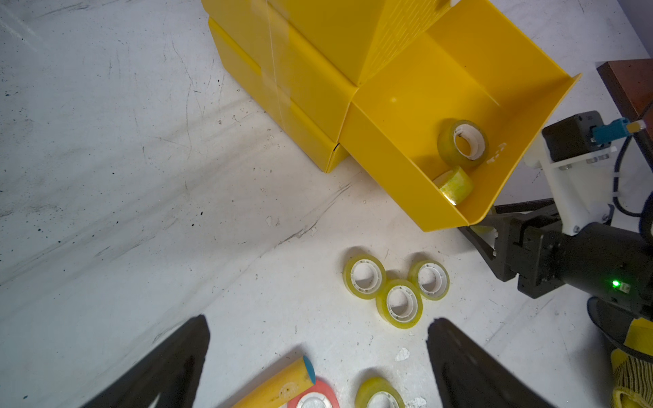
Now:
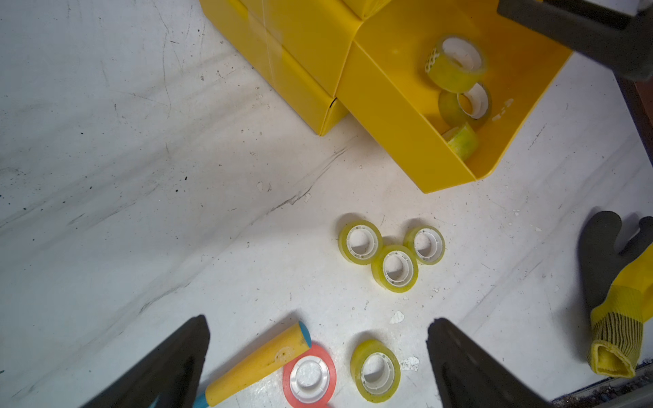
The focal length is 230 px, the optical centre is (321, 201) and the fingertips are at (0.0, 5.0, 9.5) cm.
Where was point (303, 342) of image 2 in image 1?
[307, 378]
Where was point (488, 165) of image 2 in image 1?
[481, 210]
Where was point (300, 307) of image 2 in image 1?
[305, 341]
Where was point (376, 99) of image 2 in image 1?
[374, 148]
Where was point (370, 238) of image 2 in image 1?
[374, 272]
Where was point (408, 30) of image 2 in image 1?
[405, 80]
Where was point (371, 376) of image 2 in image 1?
out of view
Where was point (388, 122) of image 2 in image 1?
[386, 168]
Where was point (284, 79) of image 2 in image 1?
[293, 124]
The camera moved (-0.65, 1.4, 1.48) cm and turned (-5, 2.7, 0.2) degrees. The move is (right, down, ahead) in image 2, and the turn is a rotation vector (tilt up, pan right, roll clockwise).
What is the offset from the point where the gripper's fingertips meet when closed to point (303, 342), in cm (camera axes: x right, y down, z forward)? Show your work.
Match in image 1: (307, 378)
Lens distortion: small
Without the rotation = (307, 378) rotated by (5, -2.7, -0.2) degrees = (298, 349)
Shift in y = 349 - 342 = 7 px, too small to triangulate
Depth by eye ~ 21.6 cm
Right of the camera ~ -1.6 cm
Down from the camera ~ 12.5 cm
From the fingertips = (right, down, depth) - fingertips = (-1.6, 12.5, 21.6) - (0.0, 5.0, 9.5) = (-1.6, 7.5, 12.1) cm
Is that point where the fingertips would close? no
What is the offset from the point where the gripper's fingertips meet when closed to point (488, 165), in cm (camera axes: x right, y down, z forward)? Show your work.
Match in image 1: (481, 210)
Lens distortion: small, but non-square pixels can throw off triangulation
Depth by eye ~ 15.1 cm
Right of the camera ~ 11.1 cm
Down from the camera ~ -2.2 cm
From the fingertips = (right, down, depth) - fingertips = (11.1, -2.2, 15.1) - (0.0, 5.0, 9.5) = (11.1, -7.2, 5.6) cm
Is that point where the fingertips would close? no
